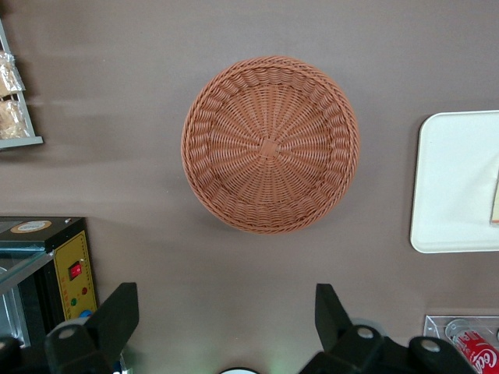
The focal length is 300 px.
Relative to the jaws, the side-to-side position of the basket at (269, 144) is 1.8 inches right.
To face the basket at (269, 144) head-on, the arm should shift in its camera frame up.
The basket at (269, 144) lies ahead of the gripper tips, along the gripper axis, by 15.4 inches.
